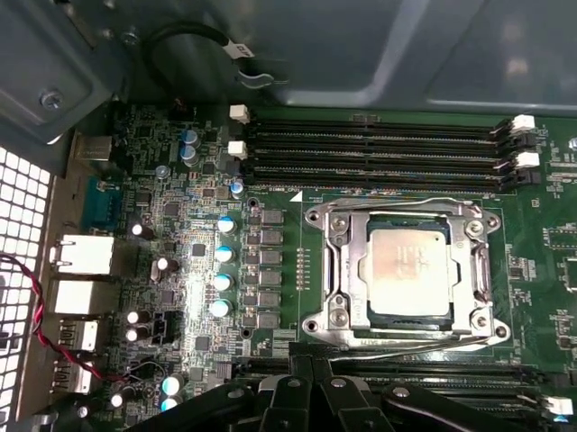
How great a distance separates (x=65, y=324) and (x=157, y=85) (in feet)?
0.394

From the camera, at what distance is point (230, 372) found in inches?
6.08

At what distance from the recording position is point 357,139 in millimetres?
193

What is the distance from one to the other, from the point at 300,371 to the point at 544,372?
11.9cm

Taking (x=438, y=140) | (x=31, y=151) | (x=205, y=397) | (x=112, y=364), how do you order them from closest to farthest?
(x=205, y=397) → (x=31, y=151) → (x=112, y=364) → (x=438, y=140)

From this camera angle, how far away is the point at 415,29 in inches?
5.65

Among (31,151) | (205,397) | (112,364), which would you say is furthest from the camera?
(112,364)

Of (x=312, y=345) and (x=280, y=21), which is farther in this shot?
(x=312, y=345)

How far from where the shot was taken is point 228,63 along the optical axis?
0.552 ft

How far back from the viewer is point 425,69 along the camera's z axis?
0.551ft

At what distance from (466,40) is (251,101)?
0.355 ft

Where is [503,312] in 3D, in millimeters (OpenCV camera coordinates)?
(109, 47, 179)

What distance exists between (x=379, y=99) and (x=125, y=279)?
16.3 centimetres

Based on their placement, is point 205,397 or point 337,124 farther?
point 337,124

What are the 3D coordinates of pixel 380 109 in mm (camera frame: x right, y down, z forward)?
(53, -64, 203)

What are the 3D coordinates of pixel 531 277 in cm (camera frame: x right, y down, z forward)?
(12.6, 2.9, 18.3)

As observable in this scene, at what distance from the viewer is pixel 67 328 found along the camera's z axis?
161mm

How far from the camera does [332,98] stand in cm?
19.9

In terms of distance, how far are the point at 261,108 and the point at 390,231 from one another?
9.8 cm

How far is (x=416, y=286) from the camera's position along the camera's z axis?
0.174 metres

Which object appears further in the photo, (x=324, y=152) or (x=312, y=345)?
(x=324, y=152)

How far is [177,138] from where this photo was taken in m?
0.197

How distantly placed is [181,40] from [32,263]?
0.368 ft
